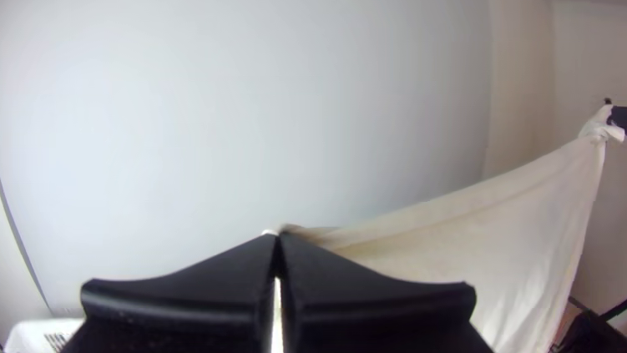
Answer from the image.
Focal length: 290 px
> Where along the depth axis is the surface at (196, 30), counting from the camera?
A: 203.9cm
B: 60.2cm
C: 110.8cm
B
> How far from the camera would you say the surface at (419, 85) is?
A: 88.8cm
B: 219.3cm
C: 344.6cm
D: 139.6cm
A
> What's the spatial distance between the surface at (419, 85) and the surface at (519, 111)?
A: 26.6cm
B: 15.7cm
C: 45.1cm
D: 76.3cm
D
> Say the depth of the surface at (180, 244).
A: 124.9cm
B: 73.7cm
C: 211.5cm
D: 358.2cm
B
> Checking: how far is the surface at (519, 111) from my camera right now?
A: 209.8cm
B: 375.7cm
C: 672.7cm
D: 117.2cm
D
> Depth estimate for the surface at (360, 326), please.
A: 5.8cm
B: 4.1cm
B
